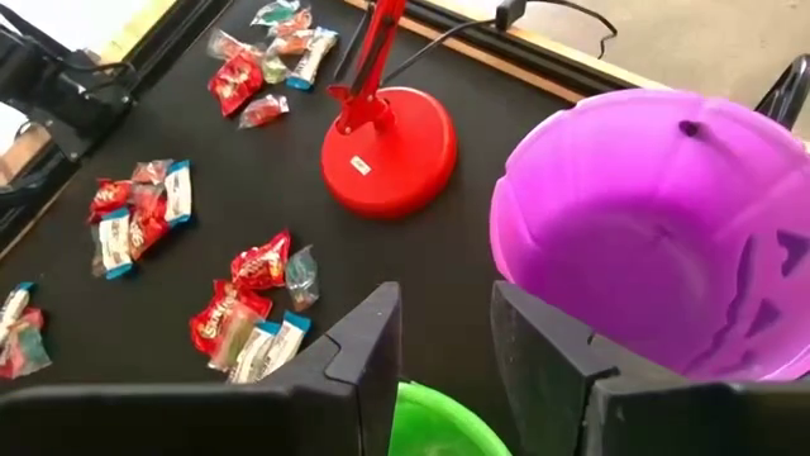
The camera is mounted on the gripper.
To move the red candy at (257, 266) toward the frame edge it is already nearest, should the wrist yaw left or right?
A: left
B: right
B
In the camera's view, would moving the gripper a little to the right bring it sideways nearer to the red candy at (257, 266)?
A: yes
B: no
B
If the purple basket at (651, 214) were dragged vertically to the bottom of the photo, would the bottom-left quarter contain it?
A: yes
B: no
B
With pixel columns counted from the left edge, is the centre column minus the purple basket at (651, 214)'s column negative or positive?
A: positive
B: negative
B
